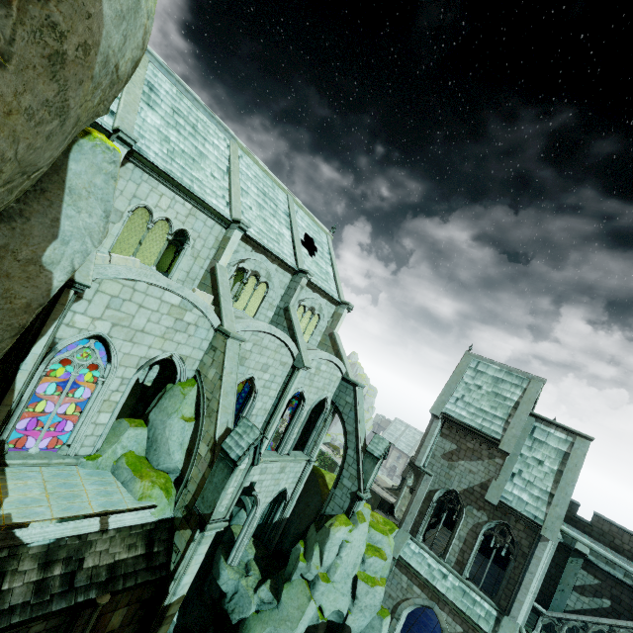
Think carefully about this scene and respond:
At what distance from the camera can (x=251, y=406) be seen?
17281mm

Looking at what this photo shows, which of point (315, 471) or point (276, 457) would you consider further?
point (315, 471)

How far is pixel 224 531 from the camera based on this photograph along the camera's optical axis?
24.1m

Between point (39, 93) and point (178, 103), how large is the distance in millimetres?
15241

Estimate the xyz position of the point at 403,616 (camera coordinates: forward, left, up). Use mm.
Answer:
(20375, -5571, -19324)

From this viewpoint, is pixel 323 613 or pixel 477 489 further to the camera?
pixel 477 489

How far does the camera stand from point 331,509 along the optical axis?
20.4m

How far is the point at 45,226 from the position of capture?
5.95 m

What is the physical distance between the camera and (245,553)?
21234mm

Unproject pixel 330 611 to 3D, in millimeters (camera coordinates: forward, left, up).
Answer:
(18031, -817, -16820)

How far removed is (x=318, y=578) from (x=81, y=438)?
49.0 ft

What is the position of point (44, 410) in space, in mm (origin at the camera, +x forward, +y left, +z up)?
(21922, 18873, -6542)

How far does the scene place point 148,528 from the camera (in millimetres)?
11031

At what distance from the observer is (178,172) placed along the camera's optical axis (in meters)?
14.7

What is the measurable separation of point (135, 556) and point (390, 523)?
58.6 feet

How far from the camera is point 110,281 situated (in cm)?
1066

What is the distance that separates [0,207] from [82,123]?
2040mm

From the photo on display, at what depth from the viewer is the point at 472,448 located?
21.9 metres

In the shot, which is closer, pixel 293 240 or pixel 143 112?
pixel 143 112

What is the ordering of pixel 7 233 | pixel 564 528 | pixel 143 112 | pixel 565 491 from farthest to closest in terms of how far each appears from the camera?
pixel 564 528, pixel 565 491, pixel 143 112, pixel 7 233

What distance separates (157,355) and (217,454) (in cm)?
451

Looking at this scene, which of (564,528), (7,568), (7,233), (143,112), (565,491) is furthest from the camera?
(564,528)

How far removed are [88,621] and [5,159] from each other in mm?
12266
